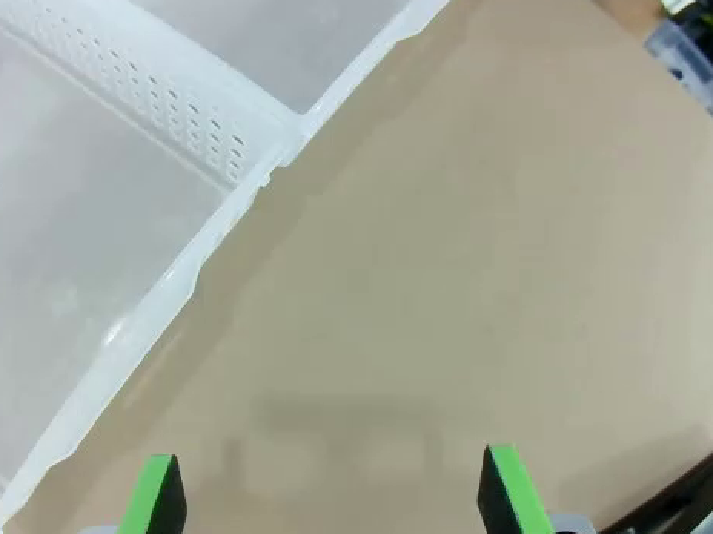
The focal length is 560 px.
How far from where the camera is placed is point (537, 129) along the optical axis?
12.38 inches

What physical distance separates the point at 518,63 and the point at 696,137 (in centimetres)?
15.2

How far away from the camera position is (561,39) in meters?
0.336

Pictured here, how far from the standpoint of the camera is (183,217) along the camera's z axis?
0.850 ft

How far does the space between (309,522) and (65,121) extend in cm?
23.6

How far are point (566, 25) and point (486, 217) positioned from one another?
164mm

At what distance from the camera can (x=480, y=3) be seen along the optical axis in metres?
0.327

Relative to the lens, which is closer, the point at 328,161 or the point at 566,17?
the point at 328,161

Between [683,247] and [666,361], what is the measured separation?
3.02 inches

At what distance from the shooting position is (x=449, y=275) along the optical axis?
0.283 m

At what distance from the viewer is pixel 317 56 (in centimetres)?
29.3

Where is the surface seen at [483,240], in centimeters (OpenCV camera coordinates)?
(6.7, -1.5, 29.2)

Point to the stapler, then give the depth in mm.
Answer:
(692, 499), 260 mm

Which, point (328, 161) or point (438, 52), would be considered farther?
point (438, 52)

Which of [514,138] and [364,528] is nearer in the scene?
[364,528]

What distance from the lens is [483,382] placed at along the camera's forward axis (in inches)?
10.84

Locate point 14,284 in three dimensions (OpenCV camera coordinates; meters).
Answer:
(-0.165, 0.006, 0.235)

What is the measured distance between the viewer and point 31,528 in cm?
21.4
